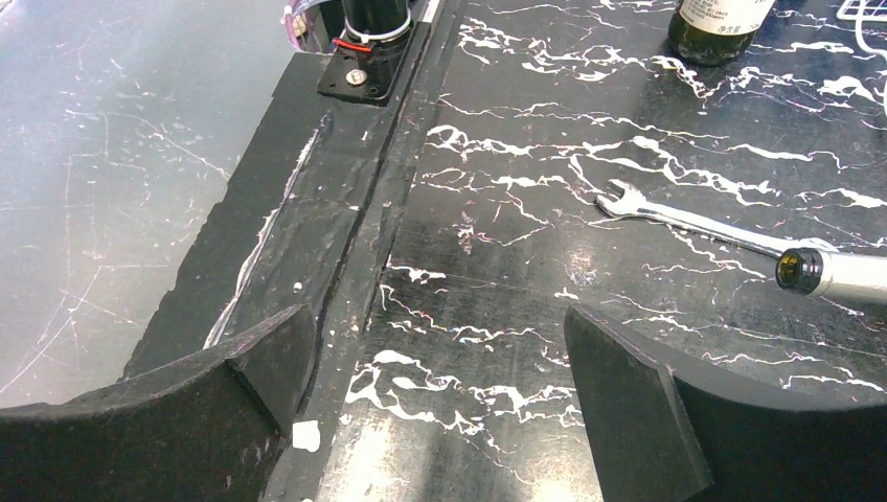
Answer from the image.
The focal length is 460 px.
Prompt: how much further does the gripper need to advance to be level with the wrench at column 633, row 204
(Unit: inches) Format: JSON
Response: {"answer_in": 6.7}

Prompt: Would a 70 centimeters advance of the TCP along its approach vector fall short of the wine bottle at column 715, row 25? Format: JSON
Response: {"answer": false}

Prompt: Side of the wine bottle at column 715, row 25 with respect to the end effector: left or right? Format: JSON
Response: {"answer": "right"}

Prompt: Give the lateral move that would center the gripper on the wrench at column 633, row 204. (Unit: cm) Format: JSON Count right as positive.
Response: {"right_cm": 15.0}

